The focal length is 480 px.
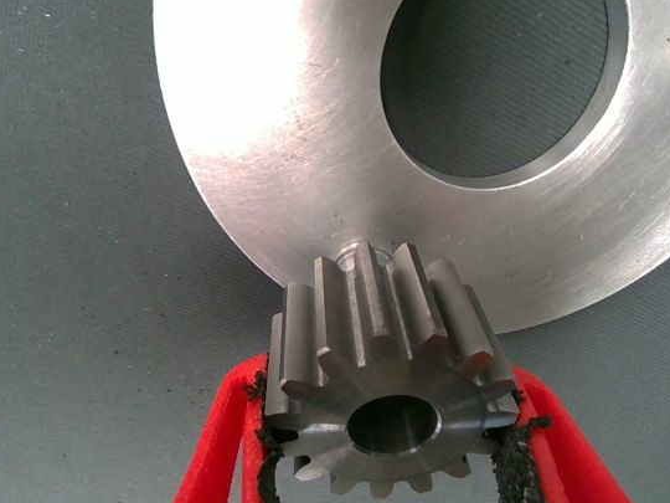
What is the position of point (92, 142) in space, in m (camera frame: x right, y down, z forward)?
(-0.053, -0.024, 0.105)

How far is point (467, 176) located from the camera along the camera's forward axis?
11.4 cm

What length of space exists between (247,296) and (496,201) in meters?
0.067

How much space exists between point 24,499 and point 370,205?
15.9cm

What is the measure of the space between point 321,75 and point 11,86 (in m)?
0.064

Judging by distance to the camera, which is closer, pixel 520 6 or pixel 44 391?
pixel 520 6

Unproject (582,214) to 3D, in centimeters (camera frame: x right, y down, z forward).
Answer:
(6.0, -0.9, 11.7)

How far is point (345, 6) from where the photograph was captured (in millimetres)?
91

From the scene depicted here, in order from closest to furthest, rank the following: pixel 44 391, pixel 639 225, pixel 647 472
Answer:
1. pixel 639 225
2. pixel 44 391
3. pixel 647 472

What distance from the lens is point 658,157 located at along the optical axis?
0.110 m

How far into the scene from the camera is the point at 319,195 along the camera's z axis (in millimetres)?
109

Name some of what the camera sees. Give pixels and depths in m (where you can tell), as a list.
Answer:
- planetary gear [391,379]: 0.073 m
- carrier pin [356,251]

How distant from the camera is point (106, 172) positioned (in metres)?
0.108

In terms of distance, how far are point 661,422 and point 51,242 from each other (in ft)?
0.661

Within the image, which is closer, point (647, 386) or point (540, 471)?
point (540, 471)

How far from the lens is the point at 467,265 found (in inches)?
4.77

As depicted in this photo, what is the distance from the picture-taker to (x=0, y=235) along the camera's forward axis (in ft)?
0.376

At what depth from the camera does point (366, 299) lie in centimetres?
7.7
